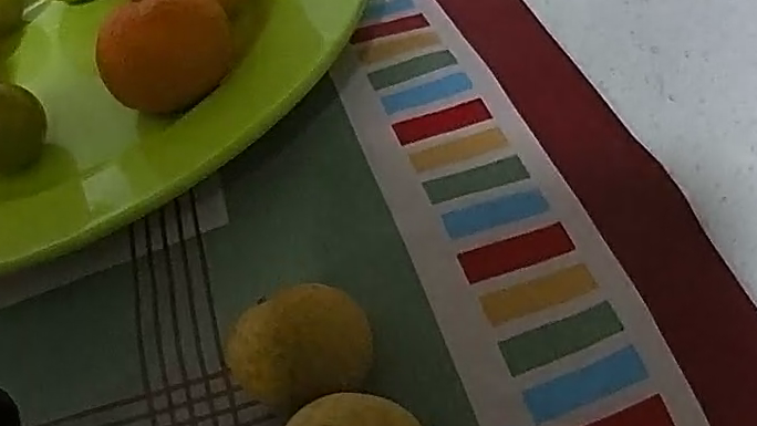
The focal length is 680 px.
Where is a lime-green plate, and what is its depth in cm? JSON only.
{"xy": [109, 163], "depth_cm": 18.3}
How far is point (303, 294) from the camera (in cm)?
13.3
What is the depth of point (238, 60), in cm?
19.7
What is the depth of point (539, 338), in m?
0.143
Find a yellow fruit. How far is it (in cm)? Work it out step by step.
Location: (304, 343)
Opposite edges: (231, 370), (368, 323)
Size in the image = √((368 − 231)² + (370 − 323)²) = 145 px
True size ≈ 2.8 cm
Distance from the camera = focal length × true size ÷ size in the image = 680 × 2.8 ÷ 145 = 13.1 cm
